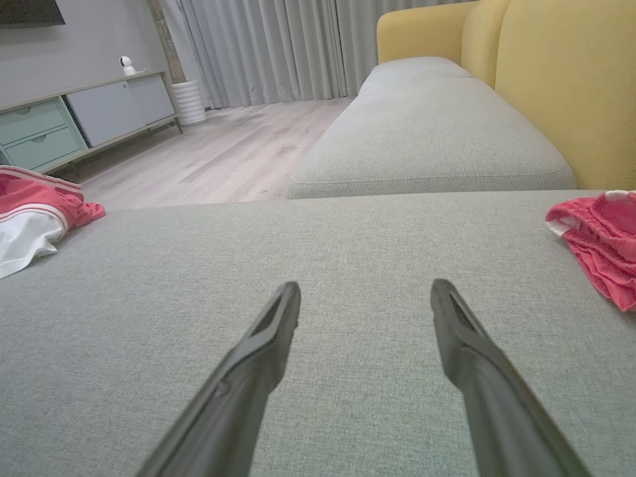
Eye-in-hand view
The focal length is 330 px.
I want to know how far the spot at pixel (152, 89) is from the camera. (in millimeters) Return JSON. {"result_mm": 2756}
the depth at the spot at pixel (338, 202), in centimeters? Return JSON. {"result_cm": 44.3}
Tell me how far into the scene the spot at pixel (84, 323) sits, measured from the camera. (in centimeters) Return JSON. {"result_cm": 30.0}
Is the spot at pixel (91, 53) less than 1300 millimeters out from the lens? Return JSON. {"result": false}
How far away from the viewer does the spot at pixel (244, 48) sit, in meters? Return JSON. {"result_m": 3.681}
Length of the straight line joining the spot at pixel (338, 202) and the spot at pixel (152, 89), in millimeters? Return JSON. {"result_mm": 2866}
